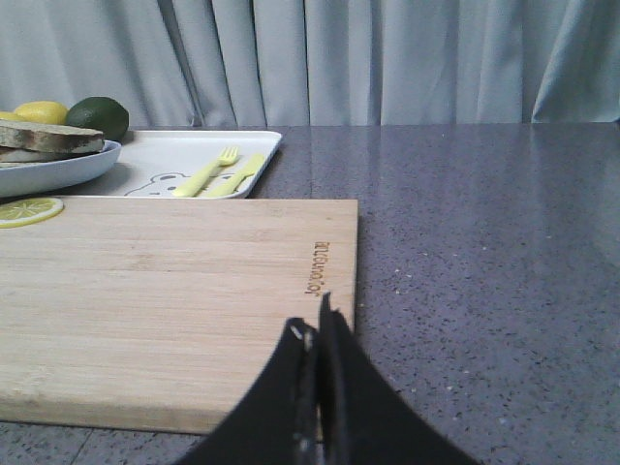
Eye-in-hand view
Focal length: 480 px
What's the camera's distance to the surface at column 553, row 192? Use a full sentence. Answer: The surface at column 553, row 192 has a depth from the camera of 18.1 inches.
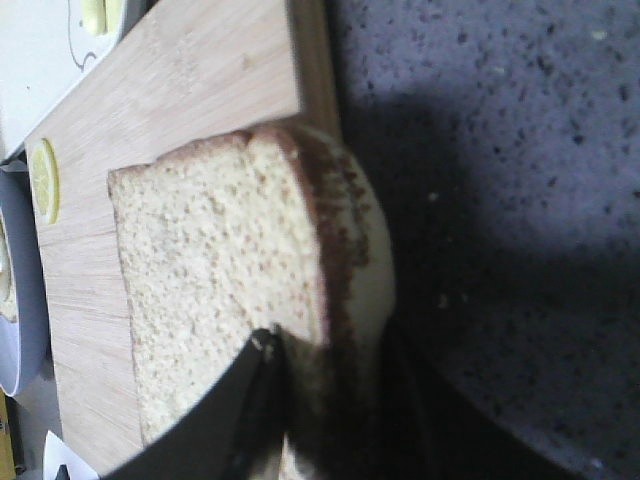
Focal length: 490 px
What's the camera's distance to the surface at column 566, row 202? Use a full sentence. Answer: The surface at column 566, row 202 has a depth from the camera of 4.2 inches.
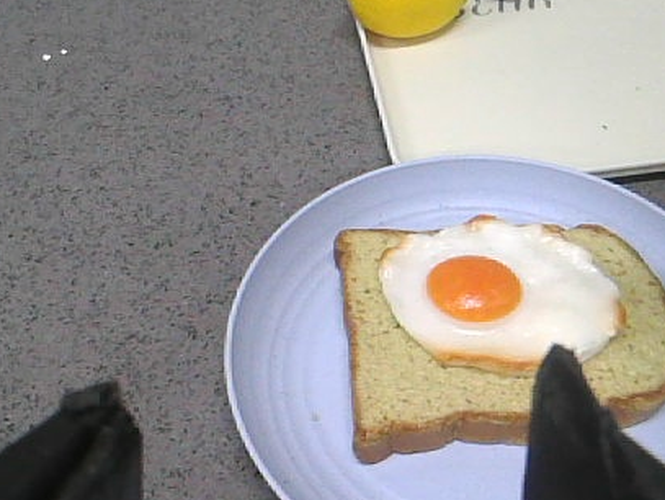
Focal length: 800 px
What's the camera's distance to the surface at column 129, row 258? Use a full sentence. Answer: The surface at column 129, row 258 has a depth from the camera of 16.3 inches.
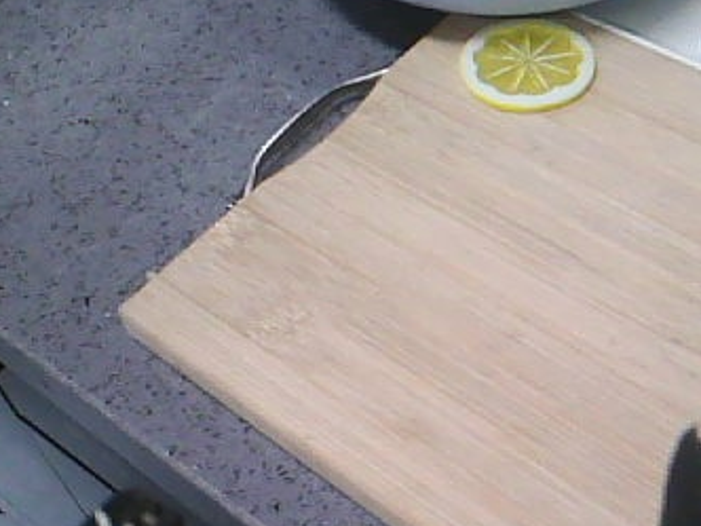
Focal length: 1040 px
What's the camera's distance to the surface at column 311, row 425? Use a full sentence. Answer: The surface at column 311, row 425 has a depth from the camera of 13.9 inches.
